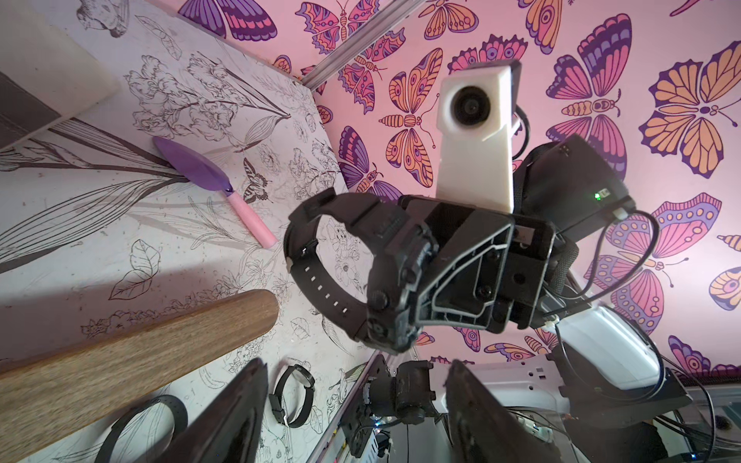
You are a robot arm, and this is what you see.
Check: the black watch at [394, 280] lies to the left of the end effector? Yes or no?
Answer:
no
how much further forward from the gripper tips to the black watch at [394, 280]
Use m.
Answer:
Roughly 0.02 m ahead of the tips.
